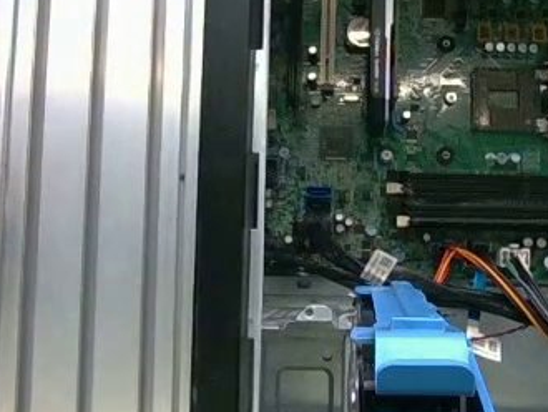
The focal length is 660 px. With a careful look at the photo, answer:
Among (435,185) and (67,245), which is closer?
(435,185)

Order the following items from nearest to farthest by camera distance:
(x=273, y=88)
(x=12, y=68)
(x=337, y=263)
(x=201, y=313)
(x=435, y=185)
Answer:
(x=201, y=313)
(x=337, y=263)
(x=435, y=185)
(x=273, y=88)
(x=12, y=68)

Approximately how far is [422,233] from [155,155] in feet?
0.62

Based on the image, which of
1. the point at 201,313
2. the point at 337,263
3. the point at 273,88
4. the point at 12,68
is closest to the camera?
the point at 201,313

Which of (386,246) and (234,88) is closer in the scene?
(234,88)

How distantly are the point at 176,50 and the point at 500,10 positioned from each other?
0.22 m

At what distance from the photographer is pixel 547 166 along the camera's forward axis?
41.2 centimetres

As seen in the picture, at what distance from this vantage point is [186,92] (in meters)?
0.46

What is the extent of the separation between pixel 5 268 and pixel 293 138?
0.21 meters

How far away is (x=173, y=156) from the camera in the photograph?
46.0 cm

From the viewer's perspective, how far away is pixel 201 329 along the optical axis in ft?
0.88

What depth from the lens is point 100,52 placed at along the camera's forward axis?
47.5 centimetres

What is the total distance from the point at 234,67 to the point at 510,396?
0.29m

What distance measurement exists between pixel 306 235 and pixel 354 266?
58mm

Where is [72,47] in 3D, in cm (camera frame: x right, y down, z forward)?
(-13.6, -10.9, 47.4)

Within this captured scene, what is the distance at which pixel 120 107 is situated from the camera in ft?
1.53

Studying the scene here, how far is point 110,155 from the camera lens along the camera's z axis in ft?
1.52

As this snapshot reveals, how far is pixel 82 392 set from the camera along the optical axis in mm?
450

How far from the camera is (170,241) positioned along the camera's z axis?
0.45 m

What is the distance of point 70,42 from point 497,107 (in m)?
0.29

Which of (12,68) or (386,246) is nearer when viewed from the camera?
(386,246)

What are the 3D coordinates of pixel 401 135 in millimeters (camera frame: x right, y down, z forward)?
(83, -46, 425)

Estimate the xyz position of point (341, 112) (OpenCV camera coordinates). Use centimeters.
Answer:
(4.5, -6.1, 43.0)
